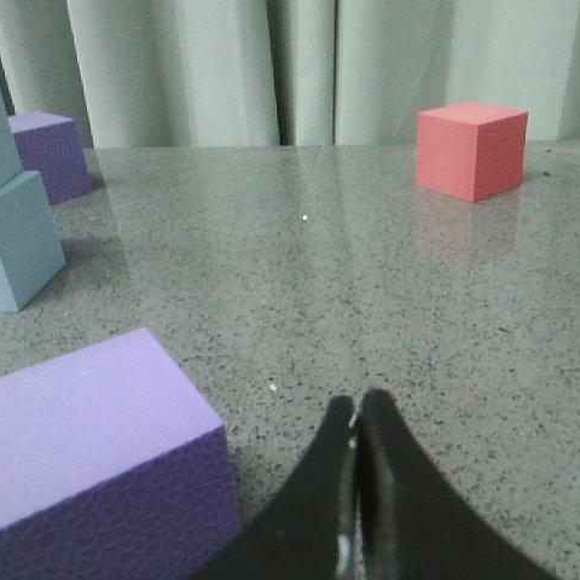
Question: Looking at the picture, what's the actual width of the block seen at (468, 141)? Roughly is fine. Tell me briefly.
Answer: Around 8 cm across.

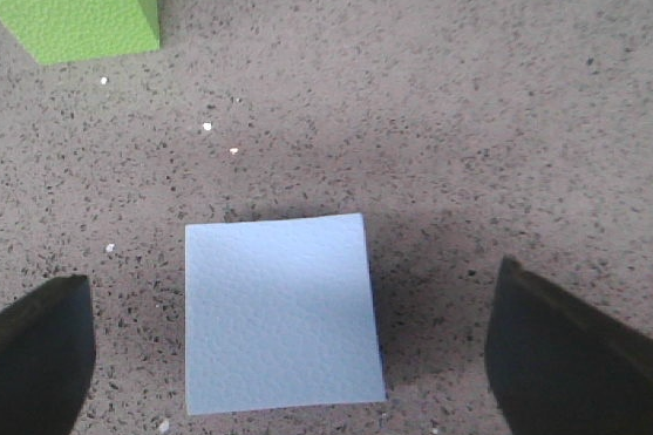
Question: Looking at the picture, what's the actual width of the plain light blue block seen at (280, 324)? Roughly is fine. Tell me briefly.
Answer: Around 6 cm across.

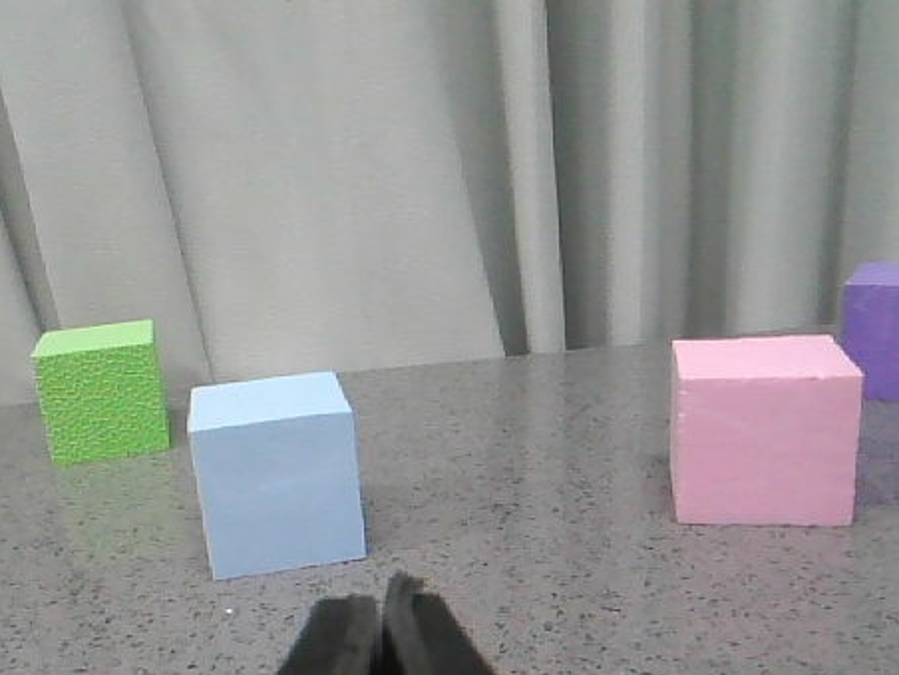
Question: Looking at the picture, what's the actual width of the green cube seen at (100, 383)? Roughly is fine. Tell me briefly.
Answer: Around 6 cm across.

